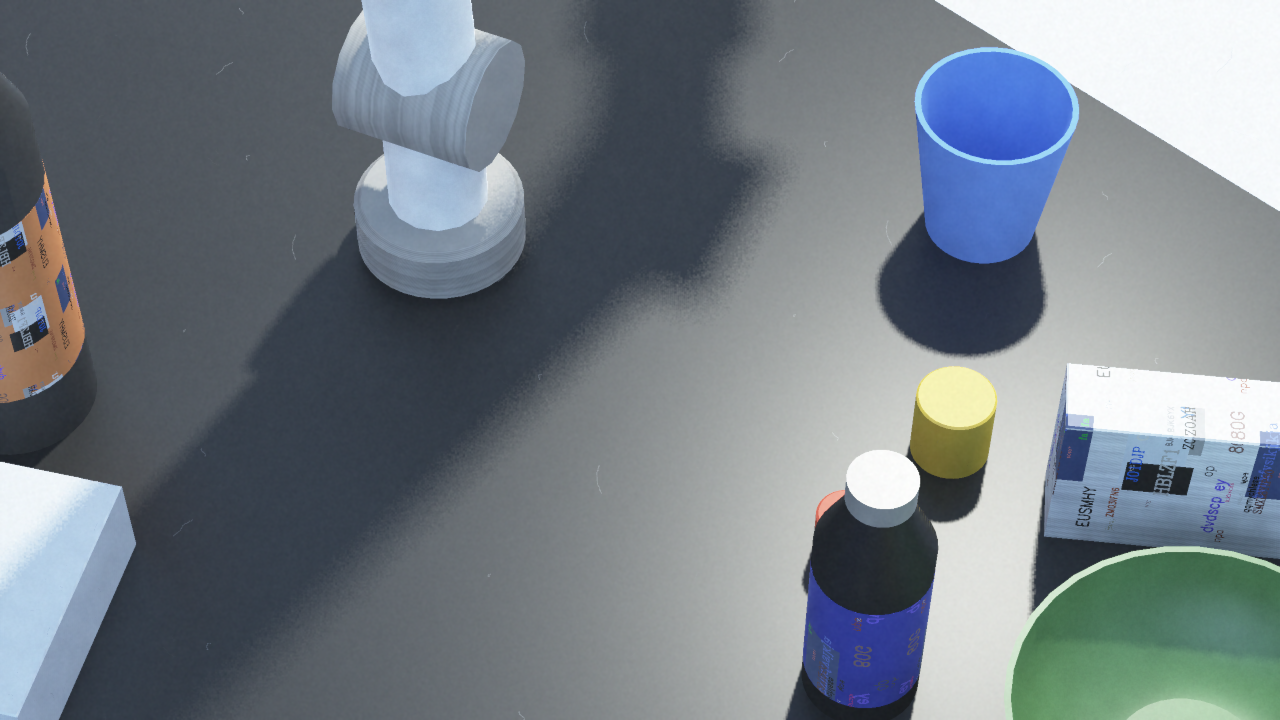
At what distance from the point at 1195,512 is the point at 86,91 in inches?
24.71

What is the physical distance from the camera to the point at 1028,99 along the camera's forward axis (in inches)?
53.53

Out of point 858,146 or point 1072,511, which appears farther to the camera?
point 858,146

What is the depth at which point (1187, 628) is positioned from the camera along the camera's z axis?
1.216 metres

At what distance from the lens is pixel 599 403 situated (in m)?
1.317

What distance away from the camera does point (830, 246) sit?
138.1 cm

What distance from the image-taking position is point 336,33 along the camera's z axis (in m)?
1.479

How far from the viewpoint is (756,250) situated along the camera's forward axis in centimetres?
138.0

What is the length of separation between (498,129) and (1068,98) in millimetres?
281

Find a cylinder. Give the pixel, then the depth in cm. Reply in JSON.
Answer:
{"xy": [953, 422], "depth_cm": 125.9}

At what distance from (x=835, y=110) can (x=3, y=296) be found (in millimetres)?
464

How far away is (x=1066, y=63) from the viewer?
7.663 ft

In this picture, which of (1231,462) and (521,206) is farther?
(521,206)

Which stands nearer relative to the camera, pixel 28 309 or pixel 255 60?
pixel 28 309

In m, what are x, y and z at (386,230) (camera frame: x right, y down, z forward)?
(-0.126, -0.064, 1.341)

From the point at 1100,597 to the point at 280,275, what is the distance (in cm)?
44.6

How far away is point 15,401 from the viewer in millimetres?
1268

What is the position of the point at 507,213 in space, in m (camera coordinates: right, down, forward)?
(-0.066, -0.073, 1.348)
